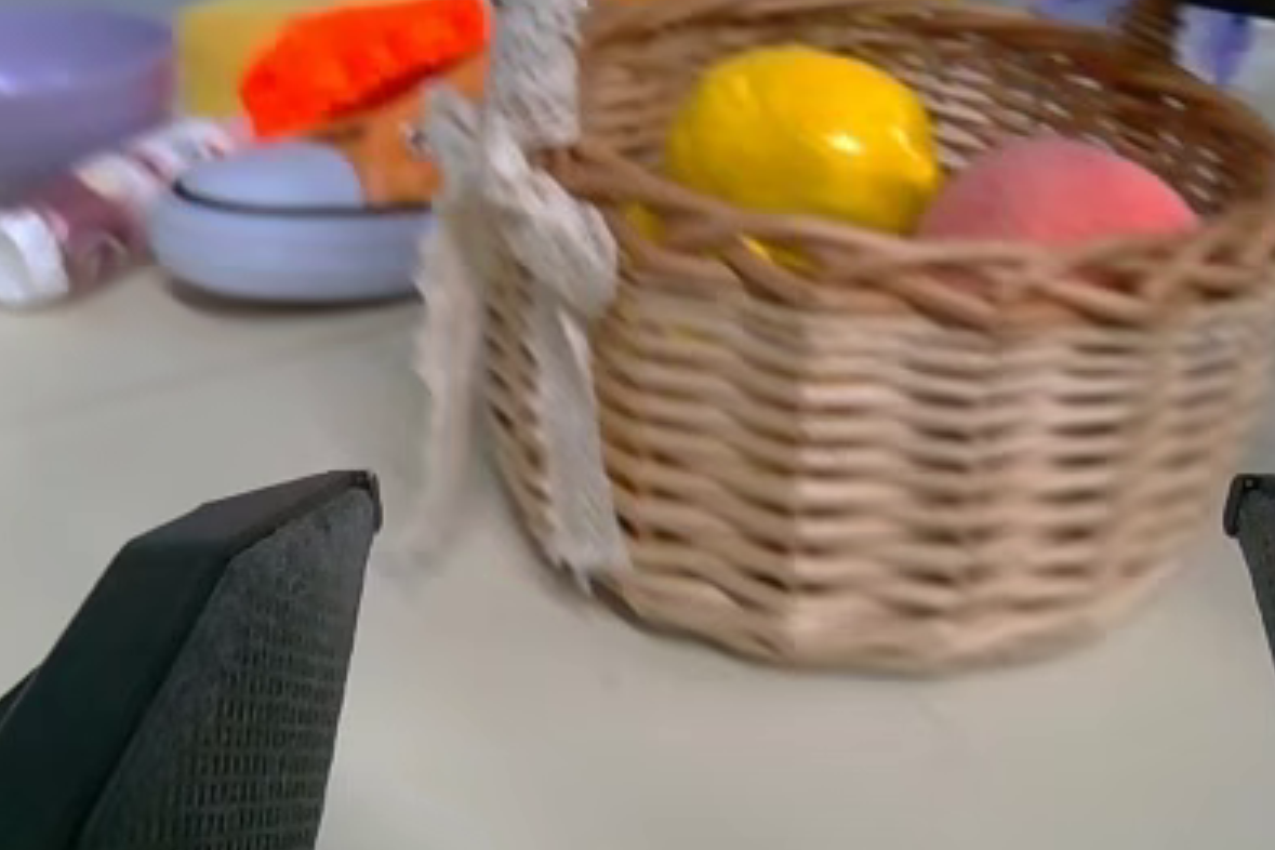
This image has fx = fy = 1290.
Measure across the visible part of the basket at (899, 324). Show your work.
Actual size ~ 18.6 cm
Endpoints: (427, 272), (1272, 366)
Size in the image = sqrt((1272 - 427)**2 + (366 - 272)**2) = 850 px
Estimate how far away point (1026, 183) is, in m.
0.27
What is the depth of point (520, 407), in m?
0.29
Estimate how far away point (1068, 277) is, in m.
0.24
